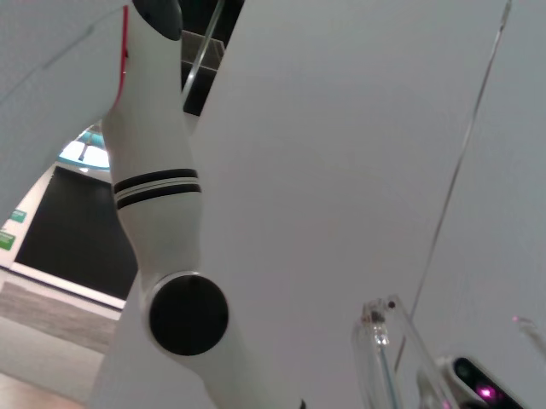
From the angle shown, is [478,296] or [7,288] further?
[7,288]

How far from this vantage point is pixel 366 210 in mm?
715

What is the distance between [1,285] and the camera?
3791mm

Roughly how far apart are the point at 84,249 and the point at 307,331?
3754 mm

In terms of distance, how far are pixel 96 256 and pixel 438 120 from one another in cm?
379.5

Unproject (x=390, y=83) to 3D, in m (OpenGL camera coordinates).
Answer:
(0.159, 0.176, -0.739)

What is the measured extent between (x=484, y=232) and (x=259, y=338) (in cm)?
33.8

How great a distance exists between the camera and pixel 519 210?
713 millimetres

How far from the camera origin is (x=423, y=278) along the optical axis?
703 millimetres

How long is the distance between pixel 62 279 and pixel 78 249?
26.0cm

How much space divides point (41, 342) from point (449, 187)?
3012 millimetres

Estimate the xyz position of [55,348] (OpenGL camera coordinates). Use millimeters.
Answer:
(-1319, -842, -3074)

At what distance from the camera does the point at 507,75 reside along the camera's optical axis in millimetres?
739

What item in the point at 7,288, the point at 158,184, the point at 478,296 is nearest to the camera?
the point at 158,184

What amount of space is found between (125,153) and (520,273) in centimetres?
54.6

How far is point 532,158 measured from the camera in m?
0.722

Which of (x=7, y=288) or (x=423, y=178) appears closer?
(x=423, y=178)

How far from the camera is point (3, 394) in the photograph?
2.549m

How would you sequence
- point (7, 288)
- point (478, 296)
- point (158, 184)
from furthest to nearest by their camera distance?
1. point (7, 288)
2. point (478, 296)
3. point (158, 184)

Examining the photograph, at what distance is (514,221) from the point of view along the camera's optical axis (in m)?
0.711

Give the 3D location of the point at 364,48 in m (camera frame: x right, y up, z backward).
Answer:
(0.123, 0.227, -0.747)

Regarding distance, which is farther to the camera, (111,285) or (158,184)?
(111,285)

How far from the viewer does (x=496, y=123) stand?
2.394 ft
